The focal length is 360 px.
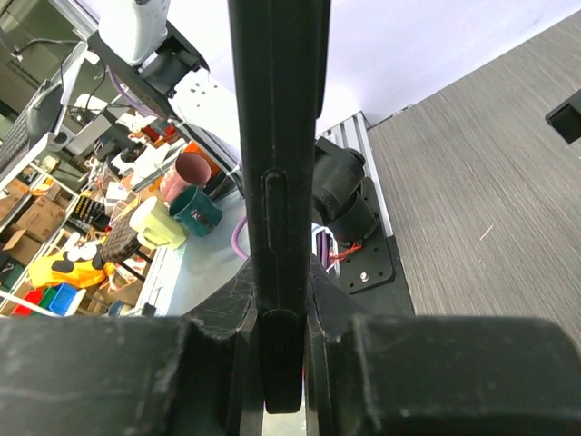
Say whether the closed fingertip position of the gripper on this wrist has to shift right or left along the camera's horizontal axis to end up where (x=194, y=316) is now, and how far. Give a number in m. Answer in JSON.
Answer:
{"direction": "left", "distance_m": 0.018}

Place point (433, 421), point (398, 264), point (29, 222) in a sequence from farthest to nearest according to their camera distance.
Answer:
point (29, 222) > point (398, 264) > point (433, 421)

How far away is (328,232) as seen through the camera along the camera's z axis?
547 mm

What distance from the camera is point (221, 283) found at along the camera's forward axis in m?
0.637

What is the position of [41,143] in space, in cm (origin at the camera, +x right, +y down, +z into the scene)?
(-37.5, -11.1, 52.6)

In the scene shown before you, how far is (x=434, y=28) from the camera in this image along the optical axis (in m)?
0.598

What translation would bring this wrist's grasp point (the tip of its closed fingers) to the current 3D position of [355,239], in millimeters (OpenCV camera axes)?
(87, 11, 325)

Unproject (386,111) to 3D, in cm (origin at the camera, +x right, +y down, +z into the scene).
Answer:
(18.9, -21.3, 71.0)

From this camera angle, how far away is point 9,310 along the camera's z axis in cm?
238.6

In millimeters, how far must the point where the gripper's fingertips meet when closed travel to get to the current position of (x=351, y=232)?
324

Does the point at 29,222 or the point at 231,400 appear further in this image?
the point at 29,222

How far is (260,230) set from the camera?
70 millimetres

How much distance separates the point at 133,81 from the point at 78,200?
381.2 centimetres

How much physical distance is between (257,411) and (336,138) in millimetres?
661

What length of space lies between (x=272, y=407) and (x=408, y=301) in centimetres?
32.7

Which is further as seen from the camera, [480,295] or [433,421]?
[480,295]

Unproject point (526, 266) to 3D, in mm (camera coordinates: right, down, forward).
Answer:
(228, 48, 342)

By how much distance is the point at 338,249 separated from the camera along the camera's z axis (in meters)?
0.503

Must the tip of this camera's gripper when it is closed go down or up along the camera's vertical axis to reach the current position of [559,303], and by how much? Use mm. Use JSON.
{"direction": "down", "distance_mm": 57}

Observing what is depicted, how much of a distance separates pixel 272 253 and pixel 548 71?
0.577 m

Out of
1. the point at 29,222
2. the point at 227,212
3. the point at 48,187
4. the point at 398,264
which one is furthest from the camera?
the point at 48,187

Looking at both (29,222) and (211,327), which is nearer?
(211,327)

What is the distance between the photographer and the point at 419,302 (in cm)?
38.7

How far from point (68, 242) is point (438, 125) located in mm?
3407

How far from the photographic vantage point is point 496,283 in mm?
350

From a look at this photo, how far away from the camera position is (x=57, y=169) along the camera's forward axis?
400.2 centimetres

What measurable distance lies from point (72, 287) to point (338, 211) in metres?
2.629
